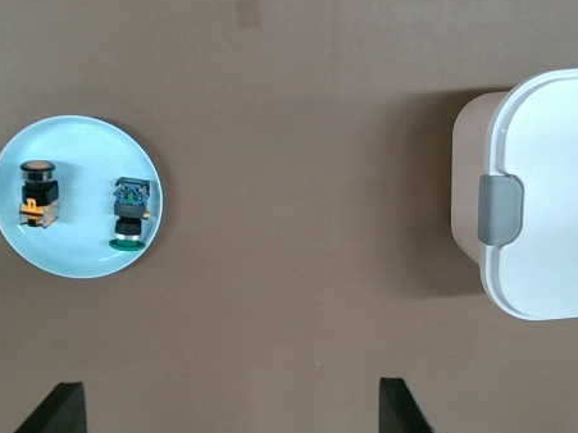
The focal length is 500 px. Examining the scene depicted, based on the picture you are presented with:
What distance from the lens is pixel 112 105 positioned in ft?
1.749

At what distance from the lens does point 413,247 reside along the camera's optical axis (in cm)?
62.1

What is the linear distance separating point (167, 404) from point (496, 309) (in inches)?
17.43

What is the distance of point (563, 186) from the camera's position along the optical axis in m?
0.452

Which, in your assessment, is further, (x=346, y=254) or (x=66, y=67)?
(x=346, y=254)

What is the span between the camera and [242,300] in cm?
61.2

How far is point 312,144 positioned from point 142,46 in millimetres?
214

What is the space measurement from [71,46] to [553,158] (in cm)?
48.6

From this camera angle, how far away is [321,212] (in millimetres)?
594

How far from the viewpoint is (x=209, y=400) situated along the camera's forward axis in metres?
0.643

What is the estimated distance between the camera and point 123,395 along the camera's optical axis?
0.626 m

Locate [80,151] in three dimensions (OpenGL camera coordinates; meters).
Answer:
(-0.232, 0.072, -0.539)

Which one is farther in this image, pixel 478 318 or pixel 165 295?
pixel 478 318

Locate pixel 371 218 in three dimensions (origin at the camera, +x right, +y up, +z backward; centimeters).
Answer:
(9.8, -0.2, -60.4)

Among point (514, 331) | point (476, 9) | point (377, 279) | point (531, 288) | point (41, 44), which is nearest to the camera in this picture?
point (531, 288)

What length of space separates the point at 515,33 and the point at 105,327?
59.2 centimetres

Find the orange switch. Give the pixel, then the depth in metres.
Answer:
[36,197], 0.508 metres

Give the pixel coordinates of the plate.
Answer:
(80, 255)

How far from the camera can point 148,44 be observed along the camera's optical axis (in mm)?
521
